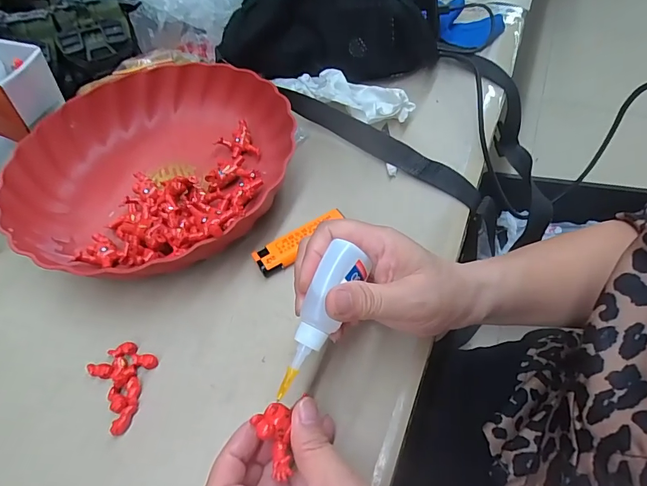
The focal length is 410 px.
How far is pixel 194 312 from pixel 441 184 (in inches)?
9.31

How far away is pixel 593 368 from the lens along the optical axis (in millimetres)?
216

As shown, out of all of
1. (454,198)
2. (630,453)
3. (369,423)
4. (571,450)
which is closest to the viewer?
(630,453)

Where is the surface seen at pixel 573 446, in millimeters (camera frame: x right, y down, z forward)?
(133, 108, 213)

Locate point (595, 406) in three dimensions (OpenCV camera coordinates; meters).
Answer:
(0.140, 0.084, 0.205)

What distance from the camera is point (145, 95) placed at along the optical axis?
1.484ft

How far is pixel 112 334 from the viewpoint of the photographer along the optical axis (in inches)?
12.73

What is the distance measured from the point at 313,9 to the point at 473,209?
0.933ft

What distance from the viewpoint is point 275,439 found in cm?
22.9

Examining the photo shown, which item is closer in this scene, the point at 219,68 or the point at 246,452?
the point at 246,452

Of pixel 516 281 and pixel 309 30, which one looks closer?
pixel 516 281

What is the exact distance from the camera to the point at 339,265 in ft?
0.766

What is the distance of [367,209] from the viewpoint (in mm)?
377

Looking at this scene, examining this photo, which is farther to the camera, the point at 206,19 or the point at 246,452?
the point at 206,19

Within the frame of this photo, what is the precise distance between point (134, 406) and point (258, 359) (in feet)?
0.270

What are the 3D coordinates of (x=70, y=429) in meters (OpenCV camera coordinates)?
(-0.161, 0.119, 0.284)

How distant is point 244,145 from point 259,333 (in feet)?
0.638

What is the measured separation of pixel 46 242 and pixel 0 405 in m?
0.128

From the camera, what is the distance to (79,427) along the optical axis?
0.284 metres

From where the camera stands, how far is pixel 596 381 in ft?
0.691

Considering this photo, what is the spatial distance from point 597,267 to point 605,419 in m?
0.130

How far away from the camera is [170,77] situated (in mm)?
447

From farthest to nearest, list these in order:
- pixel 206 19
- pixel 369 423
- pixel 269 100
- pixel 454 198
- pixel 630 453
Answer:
pixel 206 19 > pixel 269 100 > pixel 454 198 > pixel 369 423 > pixel 630 453
